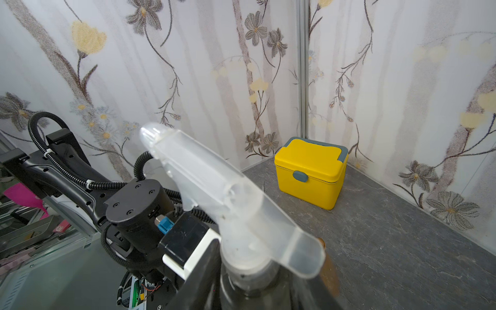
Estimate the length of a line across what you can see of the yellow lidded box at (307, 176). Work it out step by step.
Actual size ~ 19.7 cm
Opposite edges: (303, 199), (315, 141)
Apparent size = sqrt((315 - 303)**2 + (199 - 141)**2) = 59 px
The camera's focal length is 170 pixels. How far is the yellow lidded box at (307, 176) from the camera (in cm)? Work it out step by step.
Depth = focal length * actual size / apparent size = 170 * 19.7 / 59 = 56.8 cm
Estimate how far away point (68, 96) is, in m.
0.521
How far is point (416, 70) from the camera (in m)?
0.460
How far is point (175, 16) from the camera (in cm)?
54.4
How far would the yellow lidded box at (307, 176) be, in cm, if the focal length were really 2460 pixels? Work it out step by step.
Depth = focal length * actual size / apparent size = 2460 * 19.7 / 59 = 821.4 cm
